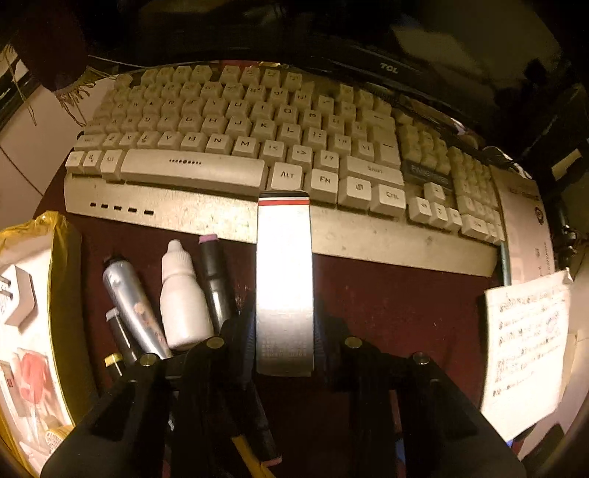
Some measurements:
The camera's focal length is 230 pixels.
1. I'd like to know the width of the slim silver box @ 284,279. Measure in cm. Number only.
2.6
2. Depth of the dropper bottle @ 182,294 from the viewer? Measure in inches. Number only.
4.1
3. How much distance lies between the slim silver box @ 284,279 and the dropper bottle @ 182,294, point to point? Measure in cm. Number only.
5.2
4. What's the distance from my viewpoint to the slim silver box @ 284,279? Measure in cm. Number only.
10.3
